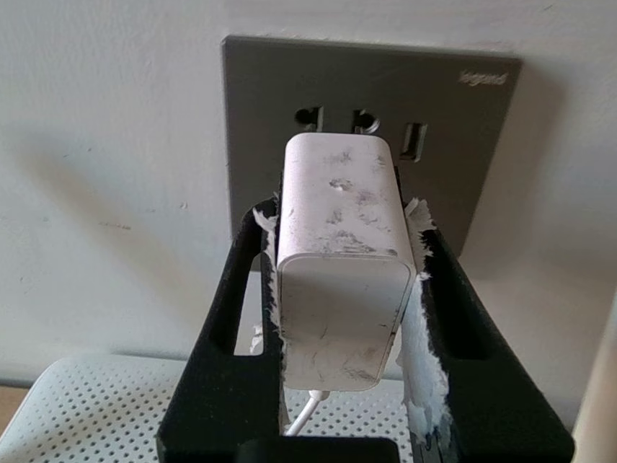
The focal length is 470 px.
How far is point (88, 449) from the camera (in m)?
0.204
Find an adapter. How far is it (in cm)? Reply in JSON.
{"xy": [341, 258], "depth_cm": 9.6}
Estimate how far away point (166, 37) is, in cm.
15.5
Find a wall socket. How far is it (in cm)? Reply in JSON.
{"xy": [445, 135], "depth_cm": 15.9}
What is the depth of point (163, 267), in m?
0.210
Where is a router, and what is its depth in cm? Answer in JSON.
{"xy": [78, 417], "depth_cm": 21.6}
